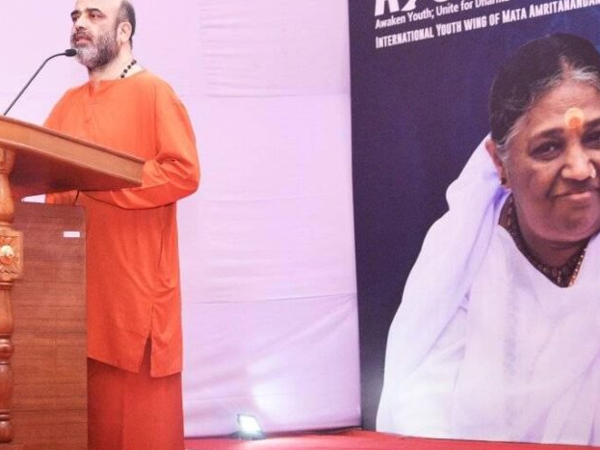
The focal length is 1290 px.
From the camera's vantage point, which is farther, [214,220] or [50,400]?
[214,220]

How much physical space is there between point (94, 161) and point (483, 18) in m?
5.24

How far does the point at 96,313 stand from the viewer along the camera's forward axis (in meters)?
3.35

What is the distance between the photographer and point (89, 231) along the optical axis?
3387 millimetres

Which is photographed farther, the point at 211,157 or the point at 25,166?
the point at 211,157

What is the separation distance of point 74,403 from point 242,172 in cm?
514

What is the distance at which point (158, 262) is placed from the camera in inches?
136

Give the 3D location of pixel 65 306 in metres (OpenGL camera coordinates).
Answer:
(-0.56, -0.19, -3.05)

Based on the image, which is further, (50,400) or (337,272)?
(337,272)

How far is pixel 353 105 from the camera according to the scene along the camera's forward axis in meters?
8.52

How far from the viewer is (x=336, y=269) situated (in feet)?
27.4

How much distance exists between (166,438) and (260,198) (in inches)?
189

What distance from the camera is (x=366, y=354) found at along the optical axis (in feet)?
27.3

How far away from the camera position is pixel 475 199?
778 cm

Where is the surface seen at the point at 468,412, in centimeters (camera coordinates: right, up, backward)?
(99, -111, -765)

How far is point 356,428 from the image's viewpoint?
836 centimetres

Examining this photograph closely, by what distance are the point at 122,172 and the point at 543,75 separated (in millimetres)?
4774

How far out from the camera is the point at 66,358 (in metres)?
3.04

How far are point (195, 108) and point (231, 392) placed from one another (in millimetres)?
1782

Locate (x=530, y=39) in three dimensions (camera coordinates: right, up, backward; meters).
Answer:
(1.33, 1.07, -7.60)

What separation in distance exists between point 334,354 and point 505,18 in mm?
2340
